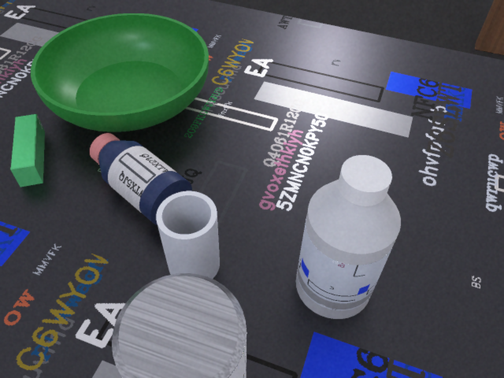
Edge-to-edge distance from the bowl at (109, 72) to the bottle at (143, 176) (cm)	0.7 centimeters
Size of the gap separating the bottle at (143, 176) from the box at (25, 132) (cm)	4.9 centimeters
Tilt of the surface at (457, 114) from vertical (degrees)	90°
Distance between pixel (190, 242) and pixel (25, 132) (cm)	23.6 centimeters
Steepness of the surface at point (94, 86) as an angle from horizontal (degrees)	0°
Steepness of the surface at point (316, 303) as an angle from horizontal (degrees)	89°
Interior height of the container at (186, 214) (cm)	6.5 centimeters
